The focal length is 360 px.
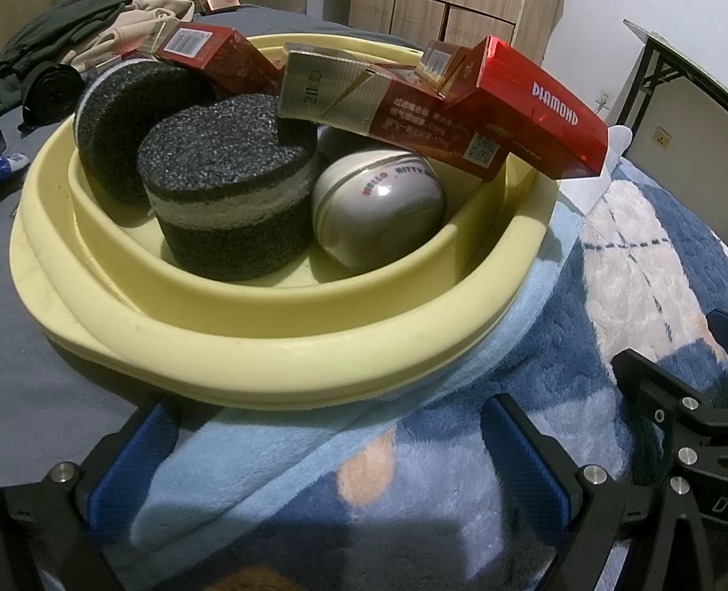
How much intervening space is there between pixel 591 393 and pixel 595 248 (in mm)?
85

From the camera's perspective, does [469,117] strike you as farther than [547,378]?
No

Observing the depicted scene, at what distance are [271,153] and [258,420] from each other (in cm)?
7.3

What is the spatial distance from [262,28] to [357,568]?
0.50 metres

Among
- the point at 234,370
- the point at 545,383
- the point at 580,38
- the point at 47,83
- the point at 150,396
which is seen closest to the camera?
the point at 234,370

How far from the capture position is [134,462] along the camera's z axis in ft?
0.23

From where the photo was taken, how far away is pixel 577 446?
0.344 ft

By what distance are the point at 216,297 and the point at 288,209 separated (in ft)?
0.12

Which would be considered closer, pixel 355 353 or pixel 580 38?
pixel 355 353

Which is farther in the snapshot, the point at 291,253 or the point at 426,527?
the point at 291,253

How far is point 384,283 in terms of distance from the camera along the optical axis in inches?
3.65

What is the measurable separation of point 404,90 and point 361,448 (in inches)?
3.94

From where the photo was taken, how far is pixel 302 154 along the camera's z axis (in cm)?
9.8

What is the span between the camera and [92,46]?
24.4cm

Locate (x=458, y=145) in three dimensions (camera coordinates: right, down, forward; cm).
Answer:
(3.0, -4.6, 10.4)

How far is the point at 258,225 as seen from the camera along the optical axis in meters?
0.10

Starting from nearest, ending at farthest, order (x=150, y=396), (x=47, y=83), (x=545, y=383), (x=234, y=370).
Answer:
(x=234, y=370), (x=150, y=396), (x=545, y=383), (x=47, y=83)

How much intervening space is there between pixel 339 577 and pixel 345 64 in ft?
0.45

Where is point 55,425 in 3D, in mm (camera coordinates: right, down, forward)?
(-101, 45, 82)

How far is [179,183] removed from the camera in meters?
0.09

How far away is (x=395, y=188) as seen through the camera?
0.326 ft

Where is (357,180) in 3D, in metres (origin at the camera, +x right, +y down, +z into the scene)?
(-0.001, -0.032, 0.099)

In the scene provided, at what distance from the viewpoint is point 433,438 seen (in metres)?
0.10
